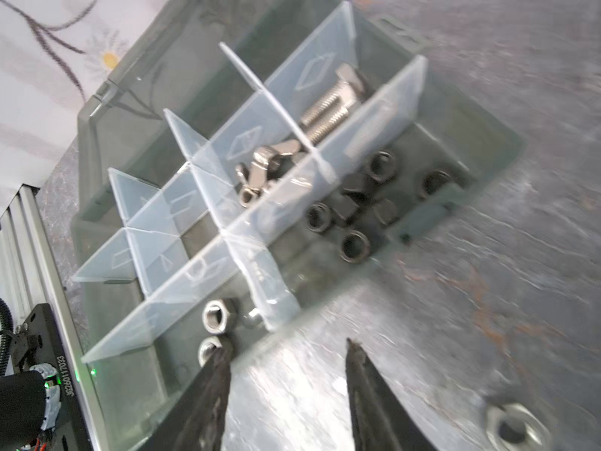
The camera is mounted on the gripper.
The spot at pixel column 523, row 393 and the spot at pixel column 194, row 72 differ in depth, and the closer of them is the spot at pixel column 523, row 393.
The spot at pixel column 168, row 404 and the spot at pixel column 539, row 406 differ in depth, and the closer of them is the spot at pixel column 539, row 406.
The spot at pixel column 250, row 267 and the spot at pixel column 298, row 276 differ in depth, and the closer of them is the spot at pixel column 250, row 267.
